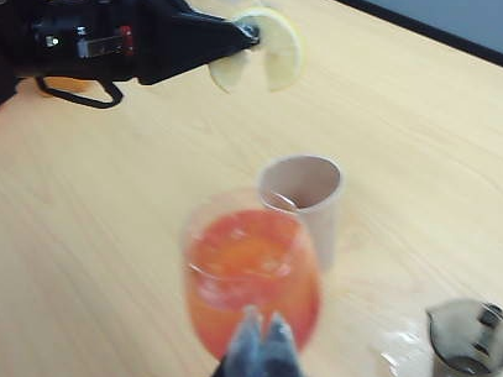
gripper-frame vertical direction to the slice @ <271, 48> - down
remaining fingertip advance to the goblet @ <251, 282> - 13.6 cm
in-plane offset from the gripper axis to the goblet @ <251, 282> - left 2.7 cm, down 14.1 cm
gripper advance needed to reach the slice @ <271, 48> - 29.5 cm
